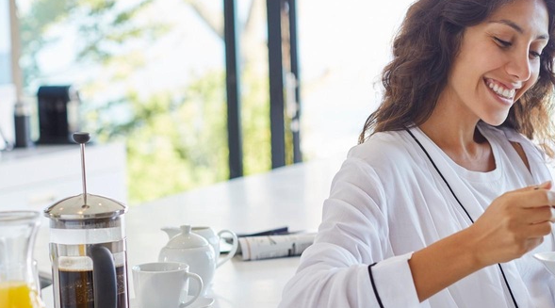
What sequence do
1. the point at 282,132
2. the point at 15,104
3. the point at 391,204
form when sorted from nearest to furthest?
the point at 391,204 < the point at 15,104 < the point at 282,132

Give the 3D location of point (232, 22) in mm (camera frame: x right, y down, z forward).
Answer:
(-260, -759, 4983)

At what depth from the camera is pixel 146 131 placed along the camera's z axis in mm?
7862

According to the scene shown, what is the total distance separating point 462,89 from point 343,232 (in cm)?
38

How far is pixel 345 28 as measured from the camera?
740 cm

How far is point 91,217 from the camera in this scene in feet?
3.82

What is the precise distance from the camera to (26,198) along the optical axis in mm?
3521

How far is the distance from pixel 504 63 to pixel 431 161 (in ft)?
0.67

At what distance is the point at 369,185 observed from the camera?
4.32ft

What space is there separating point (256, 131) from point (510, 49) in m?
5.44

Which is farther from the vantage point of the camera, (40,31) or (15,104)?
(40,31)

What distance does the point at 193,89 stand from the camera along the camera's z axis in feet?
25.7

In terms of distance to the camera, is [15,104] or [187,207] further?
[15,104]

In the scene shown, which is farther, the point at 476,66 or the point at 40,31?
the point at 40,31

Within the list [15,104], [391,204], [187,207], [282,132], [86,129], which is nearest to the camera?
[391,204]

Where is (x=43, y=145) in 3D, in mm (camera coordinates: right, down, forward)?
(-1071, -40, 4038)

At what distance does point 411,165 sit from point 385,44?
1.08 ft

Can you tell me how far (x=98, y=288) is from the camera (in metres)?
1.16

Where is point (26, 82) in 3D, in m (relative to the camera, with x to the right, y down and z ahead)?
(-2.04, -0.59, 7.16)

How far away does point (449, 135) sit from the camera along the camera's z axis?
1543 mm

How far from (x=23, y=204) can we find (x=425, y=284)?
2.65m

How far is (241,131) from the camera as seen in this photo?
511 cm

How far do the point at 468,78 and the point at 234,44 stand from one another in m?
3.64
